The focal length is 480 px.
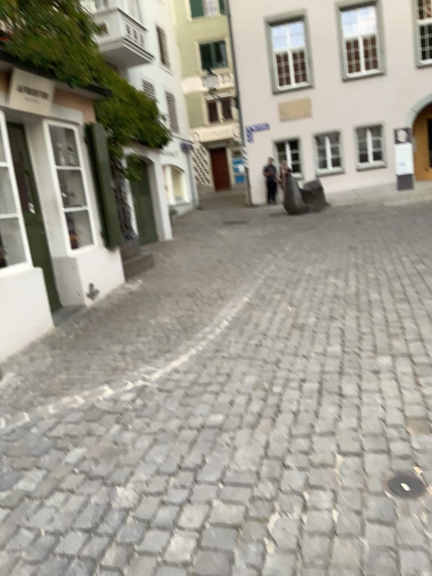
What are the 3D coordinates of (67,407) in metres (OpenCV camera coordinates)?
(-1.04, 0.84, 3.34)

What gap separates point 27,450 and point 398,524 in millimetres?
2066

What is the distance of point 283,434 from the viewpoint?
267 centimetres

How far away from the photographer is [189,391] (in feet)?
11.1

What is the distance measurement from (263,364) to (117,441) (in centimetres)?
132

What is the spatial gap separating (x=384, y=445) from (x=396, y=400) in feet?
1.69

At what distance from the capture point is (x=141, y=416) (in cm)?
310

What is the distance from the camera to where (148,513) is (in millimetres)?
2180

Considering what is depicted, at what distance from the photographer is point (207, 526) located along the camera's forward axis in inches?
81.0

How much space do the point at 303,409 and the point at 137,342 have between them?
6.98ft

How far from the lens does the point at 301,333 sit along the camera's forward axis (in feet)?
14.0

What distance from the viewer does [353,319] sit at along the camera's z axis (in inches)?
175

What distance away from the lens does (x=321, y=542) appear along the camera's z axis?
190 centimetres

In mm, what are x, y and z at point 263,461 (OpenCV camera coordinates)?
(237, 893, 2451)

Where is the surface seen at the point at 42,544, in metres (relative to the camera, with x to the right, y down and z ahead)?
(-0.75, 1.11, 2.07)

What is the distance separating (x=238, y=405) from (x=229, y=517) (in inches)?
40.4

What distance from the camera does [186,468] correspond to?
2.48 metres
